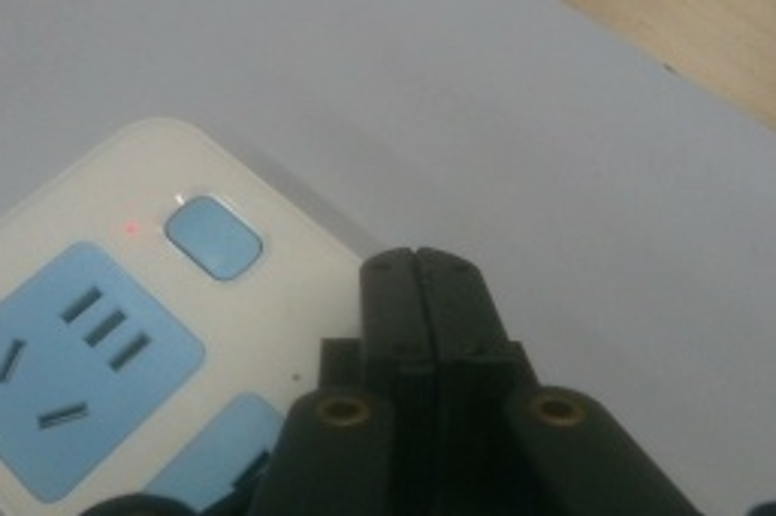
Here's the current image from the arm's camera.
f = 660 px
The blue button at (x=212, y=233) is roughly 1 centimetre across.
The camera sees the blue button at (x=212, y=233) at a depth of 12 centimetres.
